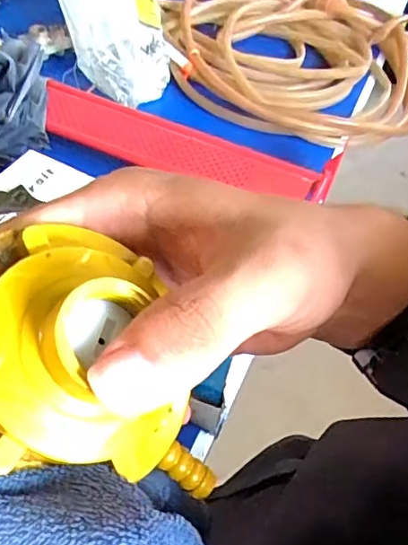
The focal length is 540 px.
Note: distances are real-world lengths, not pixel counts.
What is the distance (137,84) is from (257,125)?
0.284m

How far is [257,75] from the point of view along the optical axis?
135.9 cm

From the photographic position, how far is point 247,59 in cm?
138.5

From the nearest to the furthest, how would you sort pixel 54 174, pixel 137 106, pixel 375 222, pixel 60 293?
1. pixel 60 293
2. pixel 375 222
3. pixel 54 174
4. pixel 137 106

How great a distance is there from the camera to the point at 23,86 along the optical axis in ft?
3.396

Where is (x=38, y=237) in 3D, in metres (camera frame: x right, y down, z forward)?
(-0.049, -0.010, 0.158)

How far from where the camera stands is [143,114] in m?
1.144

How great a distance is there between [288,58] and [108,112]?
0.533 meters

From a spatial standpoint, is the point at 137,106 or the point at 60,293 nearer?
the point at 60,293

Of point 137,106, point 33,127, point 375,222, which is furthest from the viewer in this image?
point 137,106

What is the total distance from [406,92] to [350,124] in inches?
14.14

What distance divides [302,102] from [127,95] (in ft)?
1.337

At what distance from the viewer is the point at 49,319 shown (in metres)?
0.141

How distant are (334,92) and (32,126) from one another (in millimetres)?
715

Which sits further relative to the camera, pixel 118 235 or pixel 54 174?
pixel 54 174

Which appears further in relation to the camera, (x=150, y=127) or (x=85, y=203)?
(x=150, y=127)

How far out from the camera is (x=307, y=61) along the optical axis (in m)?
1.408

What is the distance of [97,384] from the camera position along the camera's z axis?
12.5 centimetres

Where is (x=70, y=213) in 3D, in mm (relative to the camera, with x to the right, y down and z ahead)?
(-44, -19, 178)

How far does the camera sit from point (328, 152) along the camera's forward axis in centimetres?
124.0

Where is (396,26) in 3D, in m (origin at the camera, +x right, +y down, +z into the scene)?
(0.527, -0.674, 1.593)

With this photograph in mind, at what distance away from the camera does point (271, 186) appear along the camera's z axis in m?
1.051
